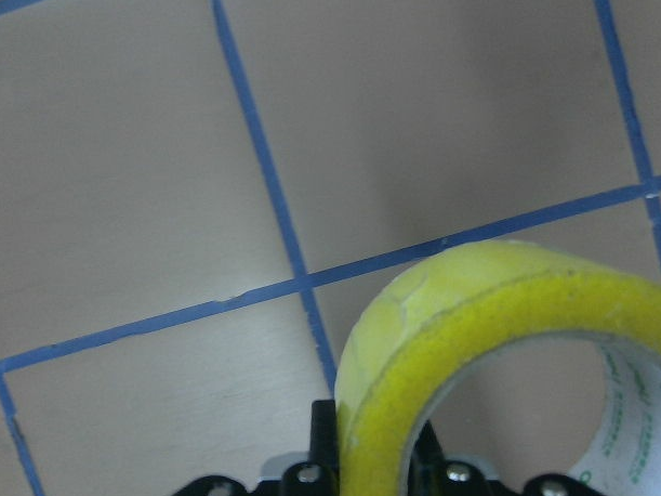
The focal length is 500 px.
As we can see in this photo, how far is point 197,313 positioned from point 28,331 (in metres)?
0.125

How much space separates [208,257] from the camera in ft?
1.156

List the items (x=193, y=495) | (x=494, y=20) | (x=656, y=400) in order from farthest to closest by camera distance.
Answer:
(x=494, y=20) → (x=656, y=400) → (x=193, y=495)

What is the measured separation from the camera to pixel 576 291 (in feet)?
0.383

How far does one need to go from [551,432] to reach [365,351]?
28.2 centimetres

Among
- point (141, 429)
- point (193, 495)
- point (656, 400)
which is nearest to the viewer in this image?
point (193, 495)

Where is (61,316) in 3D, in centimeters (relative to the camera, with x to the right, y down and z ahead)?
(-19.4, 5.0, 36.0)

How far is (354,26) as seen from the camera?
0.336m

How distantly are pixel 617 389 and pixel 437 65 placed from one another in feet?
0.813

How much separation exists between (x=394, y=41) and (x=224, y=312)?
8.60 inches

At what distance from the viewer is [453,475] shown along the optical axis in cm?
11.2

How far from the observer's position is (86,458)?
36.9cm

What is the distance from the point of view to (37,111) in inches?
13.71

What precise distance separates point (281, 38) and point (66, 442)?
0.329 m

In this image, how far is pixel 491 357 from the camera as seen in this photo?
119mm

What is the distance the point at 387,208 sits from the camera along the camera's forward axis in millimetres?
345

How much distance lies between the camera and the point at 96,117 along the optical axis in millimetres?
347

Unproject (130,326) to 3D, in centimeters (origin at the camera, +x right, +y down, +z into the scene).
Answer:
(-14.4, 5.6, 35.9)

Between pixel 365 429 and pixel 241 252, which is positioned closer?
pixel 365 429

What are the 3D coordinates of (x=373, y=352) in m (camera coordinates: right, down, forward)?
(0.011, 0.027, 0.129)

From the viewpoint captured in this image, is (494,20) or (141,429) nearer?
(494,20)

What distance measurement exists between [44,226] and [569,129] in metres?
0.368
